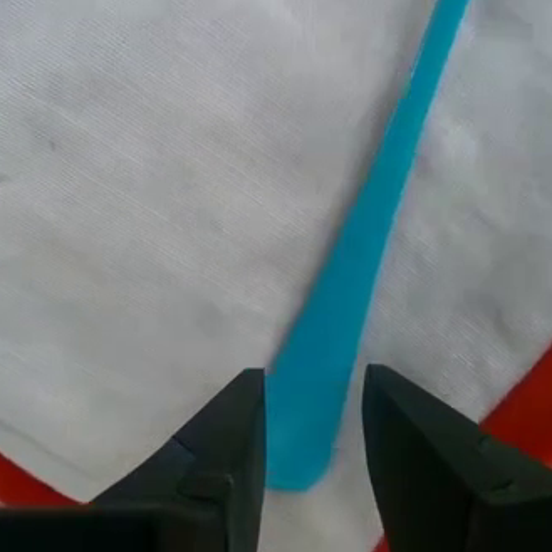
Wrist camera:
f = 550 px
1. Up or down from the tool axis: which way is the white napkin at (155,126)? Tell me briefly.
The gripper should go up.
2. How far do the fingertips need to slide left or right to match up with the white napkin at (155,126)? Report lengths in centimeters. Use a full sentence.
The sideways correction needed to align the end effector with the white napkin at (155,126) is 3.2cm left.
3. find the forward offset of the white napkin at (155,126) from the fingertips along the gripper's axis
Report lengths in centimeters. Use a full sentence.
The forward offset of the white napkin at (155,126) from the gripper's fingertips along the gripper's axis is 1.6cm.
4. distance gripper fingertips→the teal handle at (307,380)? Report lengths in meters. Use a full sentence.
From the fingertips, the distance to the teal handle at (307,380) comes to 0.010m.
